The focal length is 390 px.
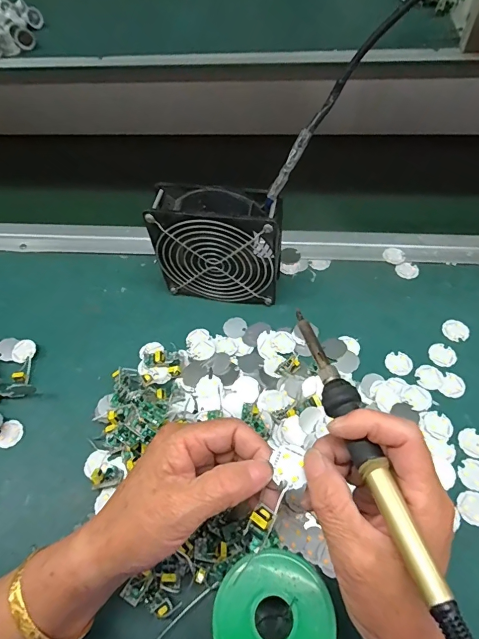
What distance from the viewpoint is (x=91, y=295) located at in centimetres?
44.8

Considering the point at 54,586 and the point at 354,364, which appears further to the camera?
the point at 354,364

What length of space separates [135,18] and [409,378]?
1.091 m

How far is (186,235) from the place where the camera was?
1.180 feet

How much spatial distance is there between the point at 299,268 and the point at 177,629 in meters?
0.344

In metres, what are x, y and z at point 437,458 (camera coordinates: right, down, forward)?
(0.164, 0.115, 0.327)

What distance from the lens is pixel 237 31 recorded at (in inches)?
40.96

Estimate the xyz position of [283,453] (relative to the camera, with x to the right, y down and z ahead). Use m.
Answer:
(0.026, 0.079, 0.233)

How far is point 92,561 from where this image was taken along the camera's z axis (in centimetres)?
21.7

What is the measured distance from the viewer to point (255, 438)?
0.241 metres

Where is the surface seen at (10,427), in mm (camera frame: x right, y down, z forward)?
(-210, 99, 362)

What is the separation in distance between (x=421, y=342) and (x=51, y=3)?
3.588 ft

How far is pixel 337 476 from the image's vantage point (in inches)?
8.40

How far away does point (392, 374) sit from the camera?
0.370 m

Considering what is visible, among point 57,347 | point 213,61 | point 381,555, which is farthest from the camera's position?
point 213,61

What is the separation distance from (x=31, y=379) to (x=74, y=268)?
147 millimetres

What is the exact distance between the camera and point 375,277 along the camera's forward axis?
0.435m

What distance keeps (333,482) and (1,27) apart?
1.040 meters

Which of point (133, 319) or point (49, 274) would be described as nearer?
point (133, 319)

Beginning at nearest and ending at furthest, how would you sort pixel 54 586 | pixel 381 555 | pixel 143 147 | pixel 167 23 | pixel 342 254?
pixel 381 555 < pixel 54 586 < pixel 342 254 < pixel 143 147 < pixel 167 23

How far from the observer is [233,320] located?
1.353 feet

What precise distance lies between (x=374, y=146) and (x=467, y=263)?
0.227 m

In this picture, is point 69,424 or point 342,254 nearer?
point 69,424
